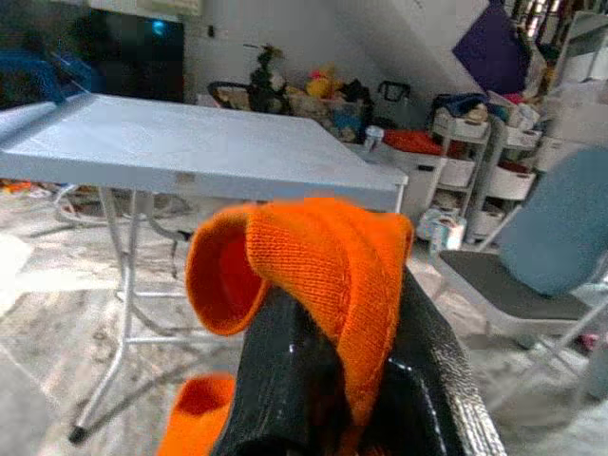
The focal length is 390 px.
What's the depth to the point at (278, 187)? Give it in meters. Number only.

0.671

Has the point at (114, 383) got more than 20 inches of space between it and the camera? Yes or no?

Yes

